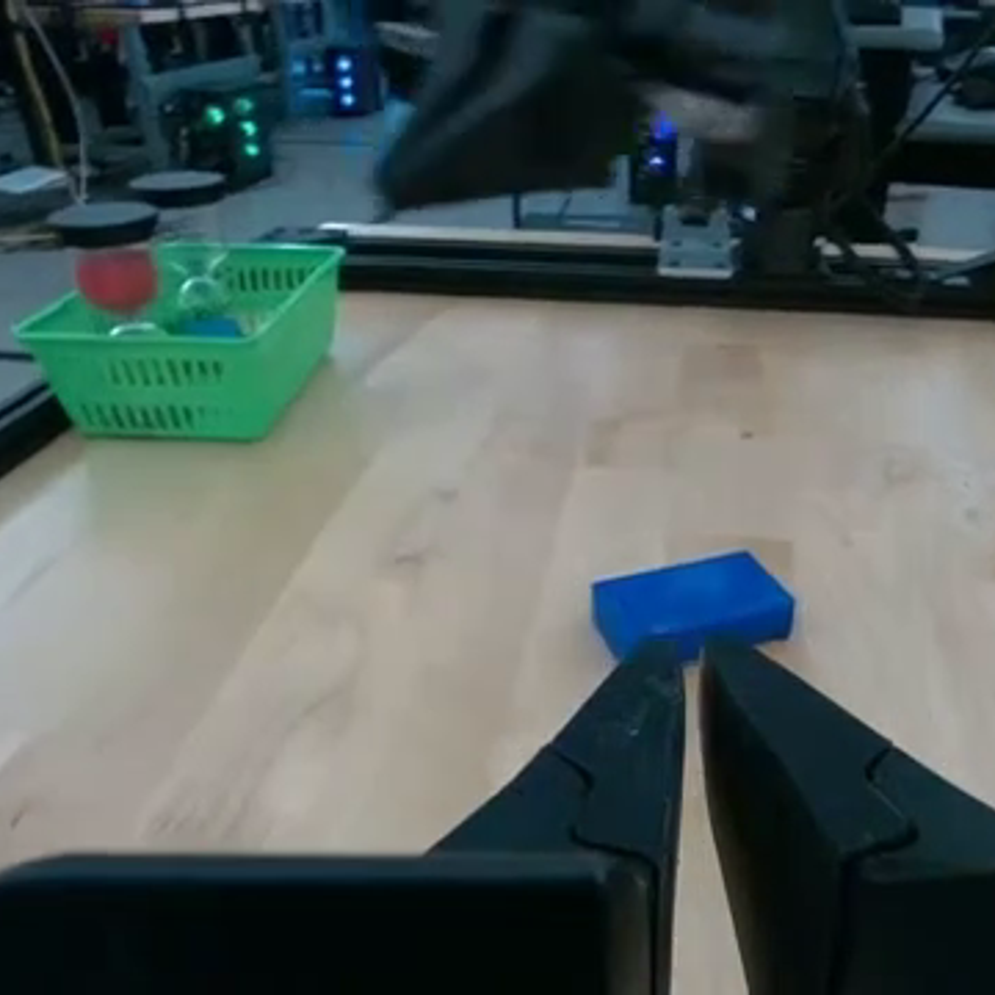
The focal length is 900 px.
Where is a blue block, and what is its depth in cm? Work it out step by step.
Location: (700, 598)
Opposite edges: (599, 630), (785, 590)
Apparent span = √((785 − 599)² + (630 − 590)²) = 190 px
Physical span ≈ 6.5 cm
Depth = focal length × physical span ÷ apparent span = 900 × 6.5 ÷ 190 = 30.8 cm
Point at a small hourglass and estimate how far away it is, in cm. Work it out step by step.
Location: (106, 230)
Opposite edges: (101, 203), (106, 310)
Apparent span = √((106 − 101)² + (310 − 203)²) = 107 px
Physical span ≈ 4.8 cm
Depth = focal length × physical span ÷ apparent span = 900 × 4.8 ÷ 107 = 40.4 cm
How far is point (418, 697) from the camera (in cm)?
28.3
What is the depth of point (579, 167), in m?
0.31
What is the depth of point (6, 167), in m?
3.59
